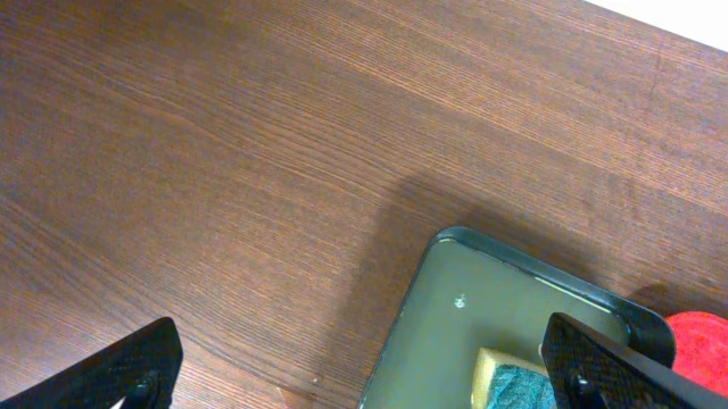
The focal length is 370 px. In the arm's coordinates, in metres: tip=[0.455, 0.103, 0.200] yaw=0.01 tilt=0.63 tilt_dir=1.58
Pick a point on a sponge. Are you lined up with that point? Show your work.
Sponge: at (512, 385)
Where the gripper would land if lowered vertically: (362, 290)
Gap right in the image ≈ 0.106 m
Gap up in the image ≈ -0.063 m
Image right, in the arm's axes = (cos(yaw), sin(yaw)) = (cos(0.01), sin(0.01)) = (1.000, 0.010)
Image up, in the arm's axes = (-sin(yaw), cos(yaw)) = (-0.010, 1.000)
Move = gap right · image right + gap up · image up = 0.106 · (1.000, 0.010) + (-0.063) · (-0.010, 1.000) = (0.107, -0.062) m
Goal = tip + move = (0.455, 0.103) + (0.107, -0.062) = (0.562, 0.041) m
Length of the move = √(0.107² + (-0.062)²) = 0.124 m
Lined up (within 0.02 m)? 0.124 ≥ 0.02, so no
